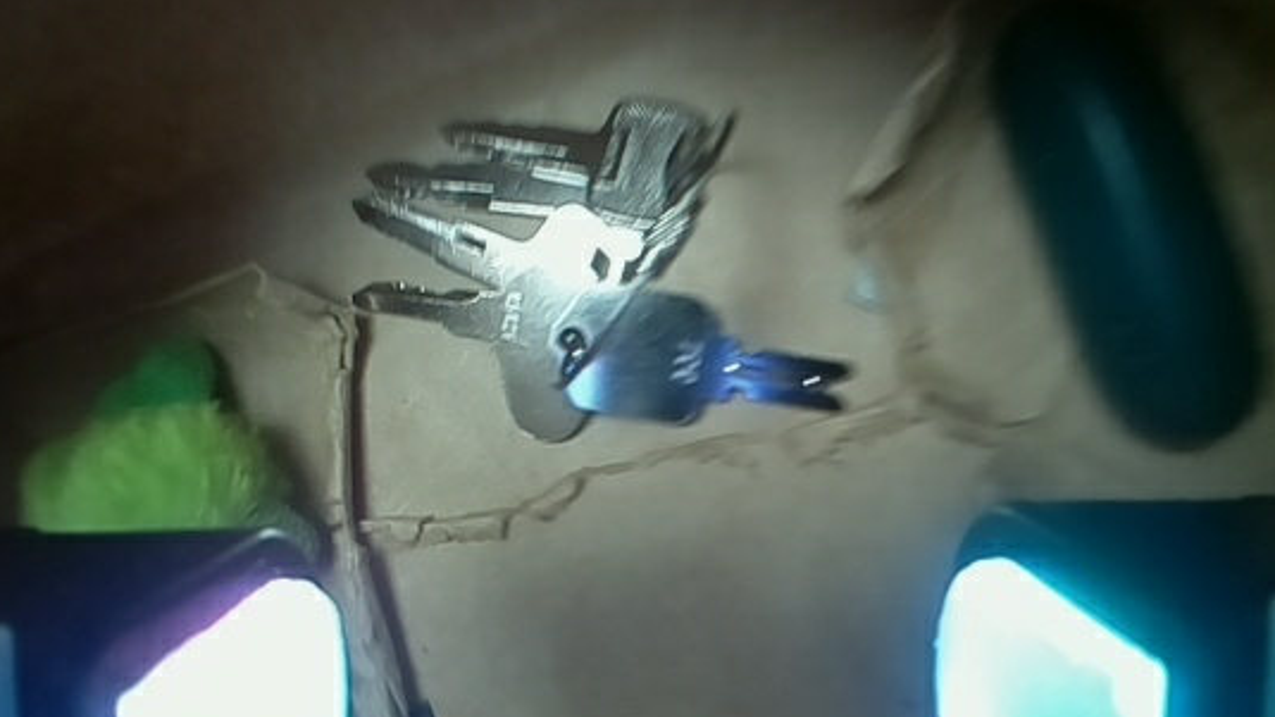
* **breadth of the dark green oblong case at pixel (x=1128, y=225):** 25 mm
* **the dark green oblong case at pixel (x=1128, y=225) maximum length:** 74 mm
* **real distance the dark green oblong case at pixel (x=1128, y=225) to the green plush at pixel (x=148, y=441):** 156 mm
* **shallower of the dark green oblong case at pixel (x=1128, y=225) and the silver keys at pixel (x=570, y=258):** the dark green oblong case
